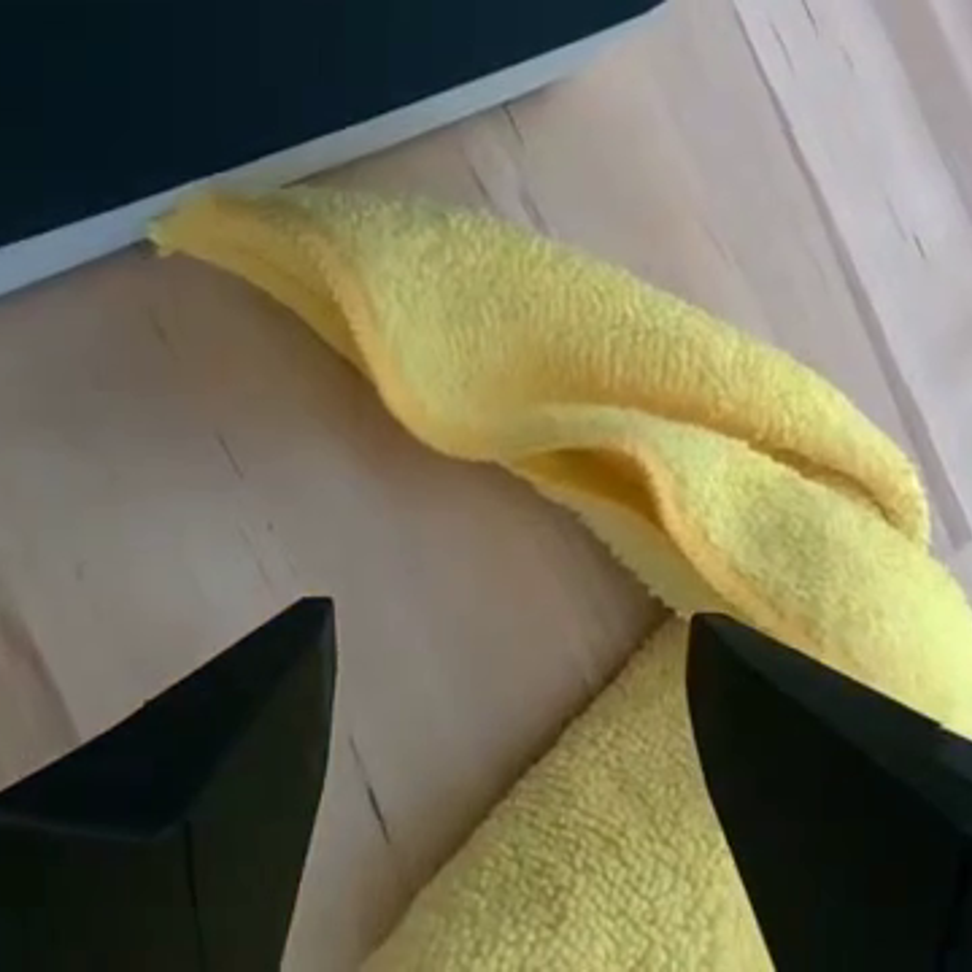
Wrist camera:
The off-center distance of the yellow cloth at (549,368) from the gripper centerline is 1.1 centimetres to the right.
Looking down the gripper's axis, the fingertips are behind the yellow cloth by 6.6 centimetres.
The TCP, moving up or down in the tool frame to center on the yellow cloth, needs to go 1.9 centimetres up.
